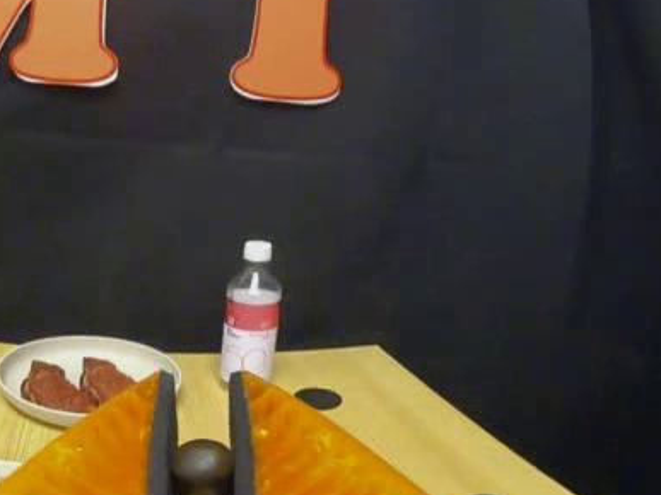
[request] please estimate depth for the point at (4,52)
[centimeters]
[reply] 57.3
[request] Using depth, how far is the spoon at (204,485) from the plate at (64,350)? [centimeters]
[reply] 54.2
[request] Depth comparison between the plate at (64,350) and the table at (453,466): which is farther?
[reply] plate
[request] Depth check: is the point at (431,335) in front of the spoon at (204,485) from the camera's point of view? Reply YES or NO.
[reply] NO
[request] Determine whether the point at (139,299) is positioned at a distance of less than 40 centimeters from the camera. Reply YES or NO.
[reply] NO
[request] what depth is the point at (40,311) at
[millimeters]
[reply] 666
